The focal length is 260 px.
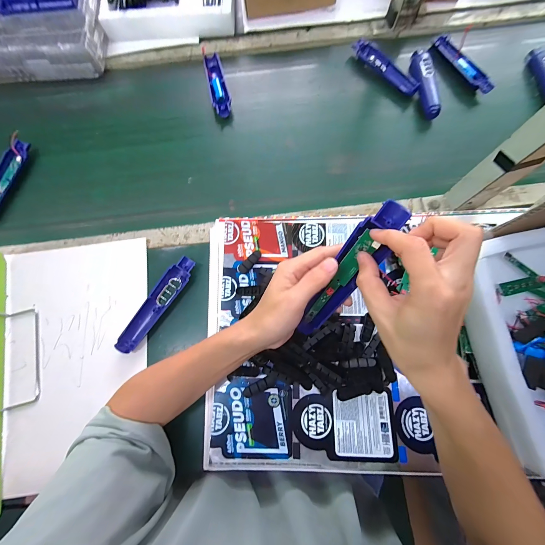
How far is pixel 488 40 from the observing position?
579 millimetres

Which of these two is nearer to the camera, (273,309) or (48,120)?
(273,309)

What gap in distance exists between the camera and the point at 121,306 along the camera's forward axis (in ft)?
1.412

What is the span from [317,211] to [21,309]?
0.530 m

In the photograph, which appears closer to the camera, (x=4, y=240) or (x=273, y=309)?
(x=273, y=309)

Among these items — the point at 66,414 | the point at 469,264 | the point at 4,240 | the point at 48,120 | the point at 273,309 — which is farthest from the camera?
the point at 48,120

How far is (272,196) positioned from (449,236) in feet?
1.158

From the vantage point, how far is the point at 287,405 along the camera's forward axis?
1.244 feet

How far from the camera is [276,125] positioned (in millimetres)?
539

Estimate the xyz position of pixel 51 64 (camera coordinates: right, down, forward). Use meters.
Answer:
(-0.459, -0.432, 0.538)

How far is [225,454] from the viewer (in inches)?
14.09

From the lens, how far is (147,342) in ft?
1.365

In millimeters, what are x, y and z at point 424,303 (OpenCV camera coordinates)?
(116, 23, 197)

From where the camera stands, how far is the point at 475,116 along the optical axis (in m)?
0.539

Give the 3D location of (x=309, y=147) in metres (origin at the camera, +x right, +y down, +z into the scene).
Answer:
(0.076, -0.254, 0.527)

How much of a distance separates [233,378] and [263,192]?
0.336 m

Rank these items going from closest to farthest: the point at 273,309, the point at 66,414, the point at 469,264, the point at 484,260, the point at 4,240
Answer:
the point at 469,264, the point at 273,309, the point at 484,260, the point at 66,414, the point at 4,240

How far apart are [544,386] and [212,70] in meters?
0.780

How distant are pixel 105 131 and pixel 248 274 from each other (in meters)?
0.448

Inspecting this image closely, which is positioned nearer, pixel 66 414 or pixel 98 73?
pixel 66 414

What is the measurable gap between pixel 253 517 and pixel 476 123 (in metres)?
0.775

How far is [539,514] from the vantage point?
0.761 ft

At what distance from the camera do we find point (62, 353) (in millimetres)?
415
